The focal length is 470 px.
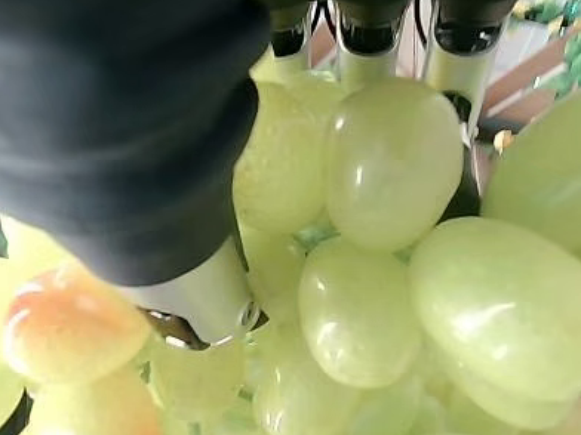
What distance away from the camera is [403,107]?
0.083 metres

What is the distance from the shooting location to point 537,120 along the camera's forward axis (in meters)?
0.092

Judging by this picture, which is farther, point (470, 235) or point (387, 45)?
point (387, 45)

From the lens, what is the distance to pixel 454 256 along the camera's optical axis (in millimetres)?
81

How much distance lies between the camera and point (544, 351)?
2.74 inches

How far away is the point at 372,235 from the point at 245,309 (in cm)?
2.9

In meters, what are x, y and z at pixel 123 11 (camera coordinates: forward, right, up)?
(0.046, -0.016, 0.019)

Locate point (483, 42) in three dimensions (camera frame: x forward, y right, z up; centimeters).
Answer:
(10.3, 4.1, 3.7)

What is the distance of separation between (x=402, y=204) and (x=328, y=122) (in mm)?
23

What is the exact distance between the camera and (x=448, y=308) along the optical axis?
3.14 inches

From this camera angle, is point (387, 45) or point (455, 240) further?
point (387, 45)

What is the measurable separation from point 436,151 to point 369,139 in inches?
0.47

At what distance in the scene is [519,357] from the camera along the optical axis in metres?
0.071

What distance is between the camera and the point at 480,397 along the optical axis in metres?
0.090

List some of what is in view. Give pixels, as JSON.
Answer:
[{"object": "grapes", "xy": [510, 304]}]

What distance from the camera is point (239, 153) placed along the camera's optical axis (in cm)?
6.6

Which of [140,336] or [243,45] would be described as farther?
[140,336]
